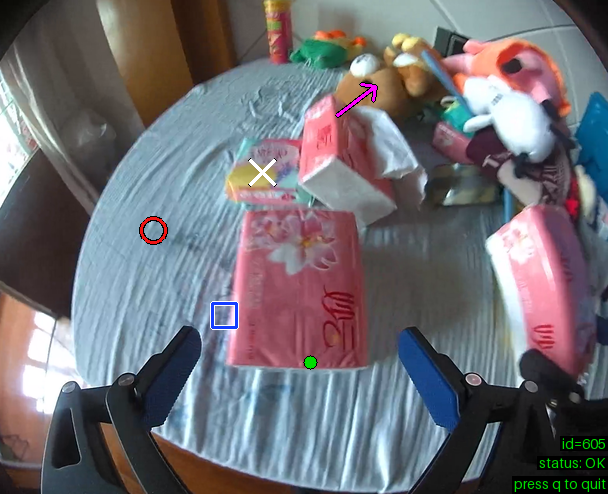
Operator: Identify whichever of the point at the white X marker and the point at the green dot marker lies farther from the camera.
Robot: The point at the white X marker.
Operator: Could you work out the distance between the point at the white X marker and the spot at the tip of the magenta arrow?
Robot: 183 mm.
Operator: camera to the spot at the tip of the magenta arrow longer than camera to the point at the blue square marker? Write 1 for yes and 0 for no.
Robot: 1
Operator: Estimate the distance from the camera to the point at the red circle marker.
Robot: 239 mm.
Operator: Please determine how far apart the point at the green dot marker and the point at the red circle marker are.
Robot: 230 mm.
